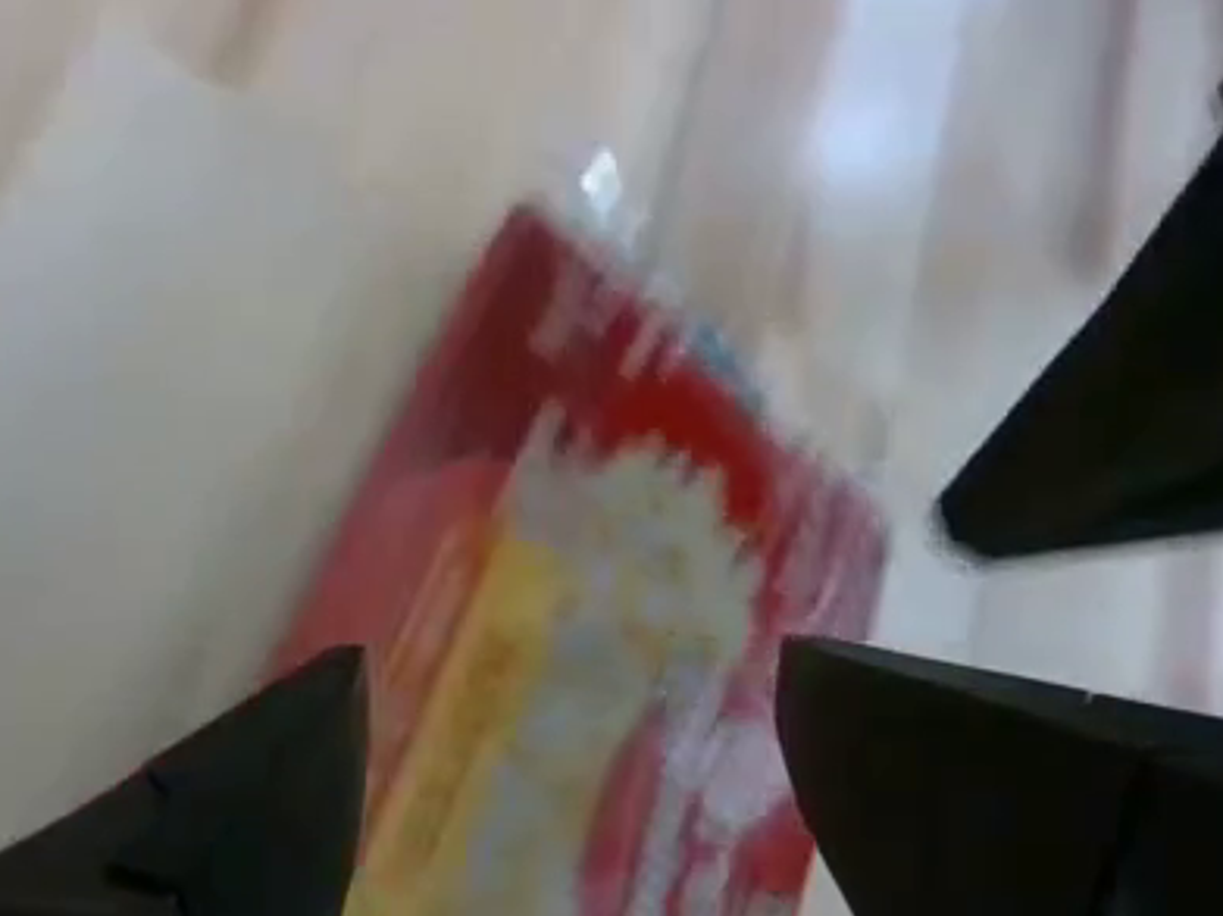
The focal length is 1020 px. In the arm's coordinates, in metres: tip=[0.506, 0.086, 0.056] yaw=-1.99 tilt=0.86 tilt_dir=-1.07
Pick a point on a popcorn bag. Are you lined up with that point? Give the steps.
Popcorn bag: pixel (586, 548)
Going straight down, the gripper lands at: (359, 726)
Error right in the picture ≈ 0.041 m
Error up in the picture ≈ 0.033 m
Picture right, in the arm's axes = (cos(yaw), sin(yaw)) = (cos(-1.99), sin(-1.99)) = (-0.407, -0.913)
Picture up, in the arm's axes = (-sin(yaw), cos(yaw)) = (0.913, -0.407)
Move = error right × picture right + error up × picture up = 0.041 × (-0.407, -0.913) + 0.033 × (0.913, -0.407) = (0.013, -0.051) m
Target = tip + move = (0.506, 0.086) + (0.013, -0.051) = (0.519, 0.035) m
Length of the move = √(0.013² + (-0.051)²) = 0.053 m
Lined up (within 0.02 m)? 0.053 ≥ 0.02, so no
